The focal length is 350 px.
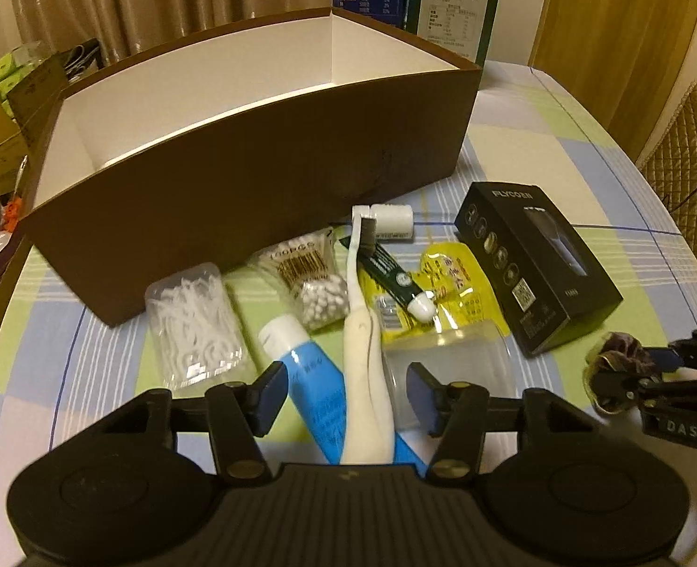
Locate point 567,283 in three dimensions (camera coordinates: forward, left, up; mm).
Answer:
(189, -138, 0)

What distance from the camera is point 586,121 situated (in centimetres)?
43.6

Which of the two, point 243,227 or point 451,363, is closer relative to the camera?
point 451,363

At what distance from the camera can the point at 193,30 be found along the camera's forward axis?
1.01 metres

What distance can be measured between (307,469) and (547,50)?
2.615 ft

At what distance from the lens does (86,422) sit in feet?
0.56

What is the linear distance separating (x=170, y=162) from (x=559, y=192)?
14.26 inches

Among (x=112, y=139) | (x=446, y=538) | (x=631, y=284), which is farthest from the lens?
(x=112, y=139)

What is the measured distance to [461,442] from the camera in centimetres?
6.9

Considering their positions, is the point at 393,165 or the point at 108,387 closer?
the point at 108,387

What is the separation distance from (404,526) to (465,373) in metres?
0.14

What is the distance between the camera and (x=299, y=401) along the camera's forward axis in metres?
0.18

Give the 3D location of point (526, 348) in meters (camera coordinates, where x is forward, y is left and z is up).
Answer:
(0.219, -0.124, -0.046)

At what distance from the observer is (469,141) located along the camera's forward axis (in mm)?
361

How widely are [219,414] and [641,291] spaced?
1.183ft

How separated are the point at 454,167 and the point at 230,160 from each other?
0.712 feet

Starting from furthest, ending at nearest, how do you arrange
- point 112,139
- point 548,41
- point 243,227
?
point 548,41
point 112,139
point 243,227

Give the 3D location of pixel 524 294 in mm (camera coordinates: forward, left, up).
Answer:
(205, -113, -7)

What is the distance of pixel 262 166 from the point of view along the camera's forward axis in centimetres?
19.6

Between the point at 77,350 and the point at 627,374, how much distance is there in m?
0.39

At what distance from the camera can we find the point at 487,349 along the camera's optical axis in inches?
7.32

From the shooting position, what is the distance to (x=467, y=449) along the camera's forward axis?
66mm

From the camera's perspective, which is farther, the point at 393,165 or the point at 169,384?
the point at 393,165
